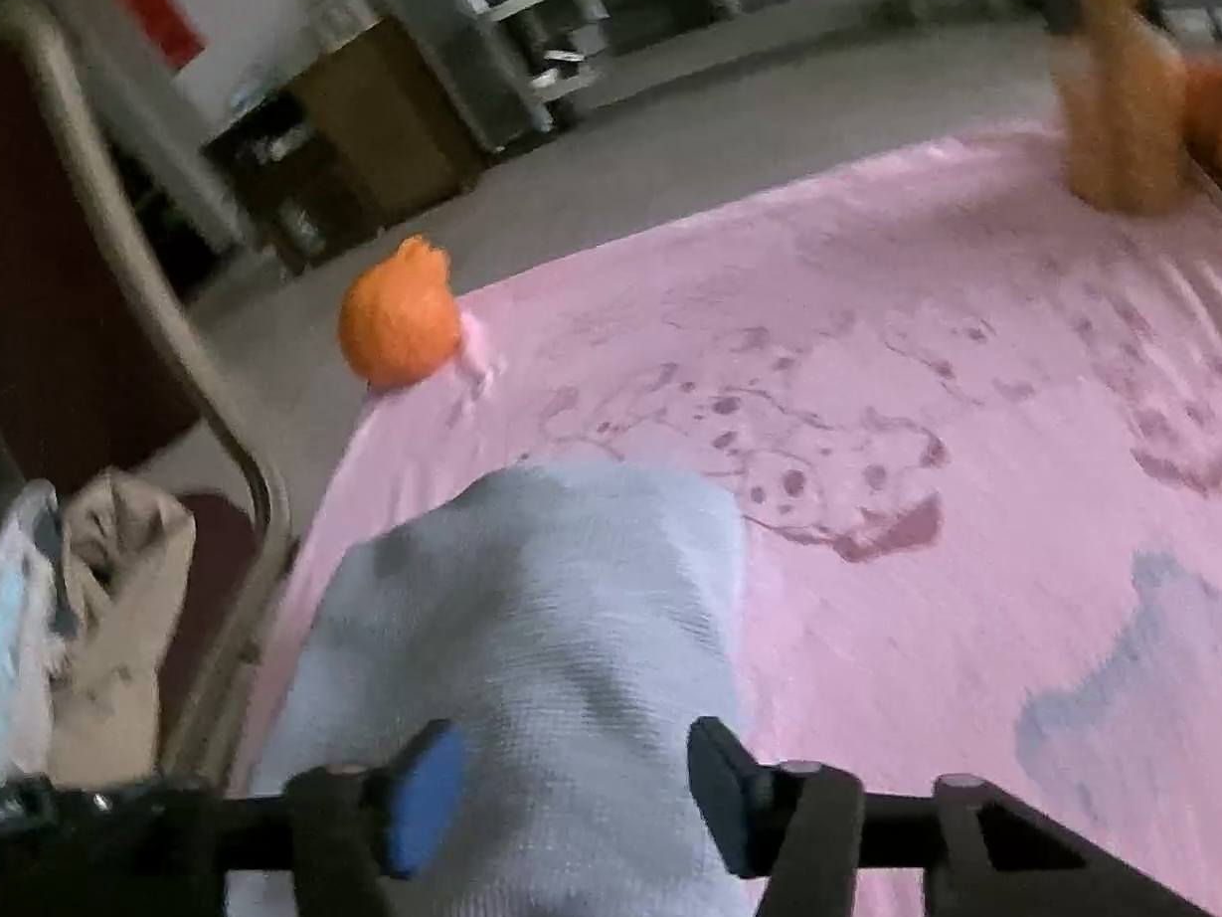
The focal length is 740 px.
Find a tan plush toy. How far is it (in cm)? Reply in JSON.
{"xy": [1123, 112], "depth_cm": 28.3}
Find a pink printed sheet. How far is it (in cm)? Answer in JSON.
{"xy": [1013, 431], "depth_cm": 29.2}
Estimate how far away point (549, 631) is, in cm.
23.5
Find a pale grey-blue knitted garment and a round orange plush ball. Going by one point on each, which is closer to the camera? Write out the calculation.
Pale grey-blue knitted garment: at (546, 630), depth ≈ 23.5 cm
Round orange plush ball: at (399, 326), depth ≈ 51.2 cm
Compare the depths: 23.5 < 51.2
Answer: pale grey-blue knitted garment
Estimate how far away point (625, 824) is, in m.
0.195
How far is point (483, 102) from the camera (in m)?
1.985
